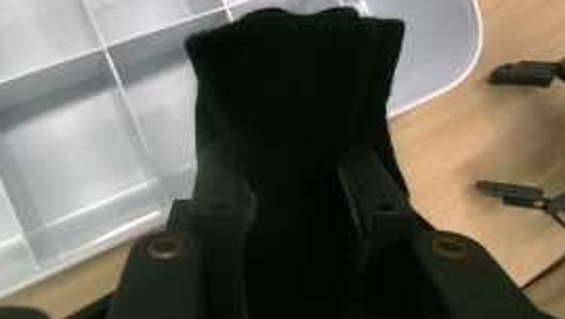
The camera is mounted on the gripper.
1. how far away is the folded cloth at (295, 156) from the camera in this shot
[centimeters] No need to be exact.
Approximately 9 centimeters.
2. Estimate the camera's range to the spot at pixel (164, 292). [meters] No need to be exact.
Approximately 0.06 meters.
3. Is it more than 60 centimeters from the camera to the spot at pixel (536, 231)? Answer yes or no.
No.
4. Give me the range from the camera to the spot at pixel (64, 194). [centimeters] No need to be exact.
Approximately 23 centimeters.
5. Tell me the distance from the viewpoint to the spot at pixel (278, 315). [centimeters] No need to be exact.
Approximately 9 centimeters.
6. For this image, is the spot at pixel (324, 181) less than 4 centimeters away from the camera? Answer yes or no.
No.
